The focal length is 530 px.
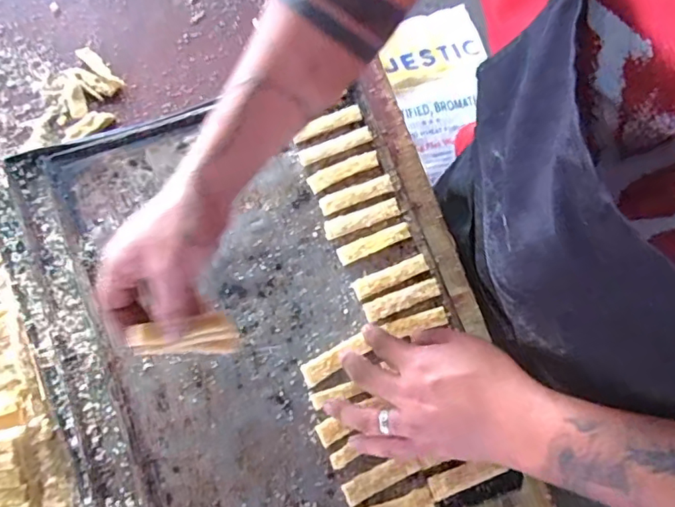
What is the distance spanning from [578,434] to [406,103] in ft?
3.677

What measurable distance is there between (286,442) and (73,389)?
0.205 metres

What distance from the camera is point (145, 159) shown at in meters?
0.541

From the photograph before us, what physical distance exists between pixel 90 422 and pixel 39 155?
268 mm

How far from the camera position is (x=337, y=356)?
1.638 ft

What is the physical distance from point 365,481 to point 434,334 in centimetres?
14.7

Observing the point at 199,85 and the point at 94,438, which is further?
the point at 199,85

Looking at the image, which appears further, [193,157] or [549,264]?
[193,157]

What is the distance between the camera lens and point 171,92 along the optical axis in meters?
0.596

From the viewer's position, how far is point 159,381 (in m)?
0.497

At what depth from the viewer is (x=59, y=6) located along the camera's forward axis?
61.6cm

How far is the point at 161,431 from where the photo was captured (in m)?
0.488

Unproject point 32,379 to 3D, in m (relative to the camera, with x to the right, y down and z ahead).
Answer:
(-0.296, 0.123, 0.516)

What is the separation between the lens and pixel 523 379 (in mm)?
390

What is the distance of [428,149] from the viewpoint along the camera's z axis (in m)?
1.318

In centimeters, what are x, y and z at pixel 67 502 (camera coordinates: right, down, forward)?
(-25.7, 23.7, 50.6)

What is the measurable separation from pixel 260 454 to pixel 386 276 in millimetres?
202

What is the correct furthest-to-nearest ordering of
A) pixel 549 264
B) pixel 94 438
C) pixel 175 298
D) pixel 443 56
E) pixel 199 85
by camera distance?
pixel 443 56, pixel 199 85, pixel 94 438, pixel 175 298, pixel 549 264

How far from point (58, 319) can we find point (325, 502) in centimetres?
30.3

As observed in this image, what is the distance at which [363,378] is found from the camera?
43.7cm

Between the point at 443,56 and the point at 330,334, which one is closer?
the point at 330,334

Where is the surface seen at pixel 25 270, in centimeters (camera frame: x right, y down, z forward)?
(-30.5, 1.7, 52.0)

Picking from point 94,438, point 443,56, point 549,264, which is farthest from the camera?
point 443,56
